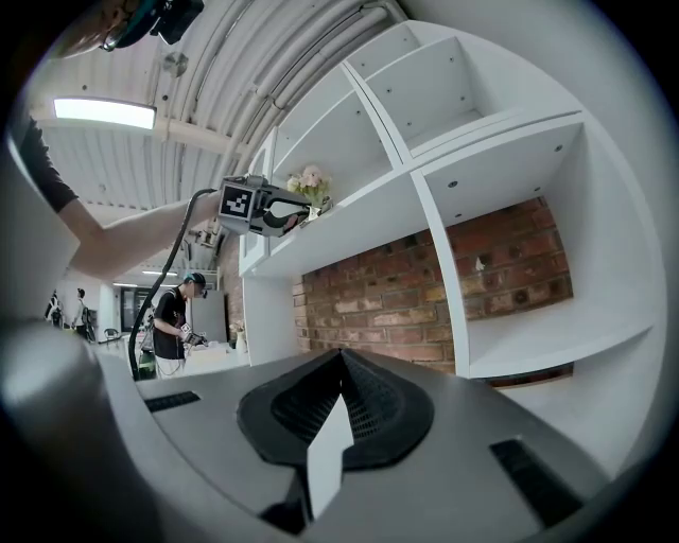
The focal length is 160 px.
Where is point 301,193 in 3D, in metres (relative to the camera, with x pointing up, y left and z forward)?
(0.264, 0.135, 0.515)

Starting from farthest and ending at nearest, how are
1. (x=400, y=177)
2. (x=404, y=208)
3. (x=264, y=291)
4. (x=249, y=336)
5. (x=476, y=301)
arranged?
(x=264, y=291), (x=249, y=336), (x=476, y=301), (x=404, y=208), (x=400, y=177)

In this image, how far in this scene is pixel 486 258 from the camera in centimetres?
33.4

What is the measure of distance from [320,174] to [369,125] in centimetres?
22.0

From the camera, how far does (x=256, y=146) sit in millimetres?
1162

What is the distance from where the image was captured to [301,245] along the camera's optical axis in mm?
403

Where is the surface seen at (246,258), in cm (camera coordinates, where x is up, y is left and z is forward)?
(4.5, 36.3, 56.4)

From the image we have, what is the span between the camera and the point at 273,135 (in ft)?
1.842

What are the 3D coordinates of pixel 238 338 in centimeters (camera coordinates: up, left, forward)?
(-64.6, 96.0, 127.9)

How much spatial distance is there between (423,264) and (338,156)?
0.454 m

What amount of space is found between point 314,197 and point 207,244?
3411 mm

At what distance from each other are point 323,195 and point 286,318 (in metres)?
0.570

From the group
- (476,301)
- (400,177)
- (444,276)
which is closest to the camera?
(444,276)

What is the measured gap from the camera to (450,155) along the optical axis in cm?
15.2

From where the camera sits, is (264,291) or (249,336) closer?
(249,336)

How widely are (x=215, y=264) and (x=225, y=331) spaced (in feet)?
6.893

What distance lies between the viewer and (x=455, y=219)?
0.309 m

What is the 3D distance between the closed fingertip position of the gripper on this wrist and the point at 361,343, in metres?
0.535

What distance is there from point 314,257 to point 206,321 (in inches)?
100.30

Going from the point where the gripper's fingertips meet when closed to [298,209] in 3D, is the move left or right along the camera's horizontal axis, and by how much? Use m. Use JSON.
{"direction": "left", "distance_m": 0.153}

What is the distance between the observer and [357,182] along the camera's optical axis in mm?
553

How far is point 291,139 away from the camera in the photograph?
2.082 ft

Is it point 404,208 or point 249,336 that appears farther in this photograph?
point 249,336

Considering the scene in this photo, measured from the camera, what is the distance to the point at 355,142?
0.433 m

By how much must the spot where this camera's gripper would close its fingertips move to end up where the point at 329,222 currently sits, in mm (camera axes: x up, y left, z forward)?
(147, 16, 201)

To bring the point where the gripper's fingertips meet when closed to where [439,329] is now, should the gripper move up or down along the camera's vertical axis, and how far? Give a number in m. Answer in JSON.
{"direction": "down", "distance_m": 0.119}
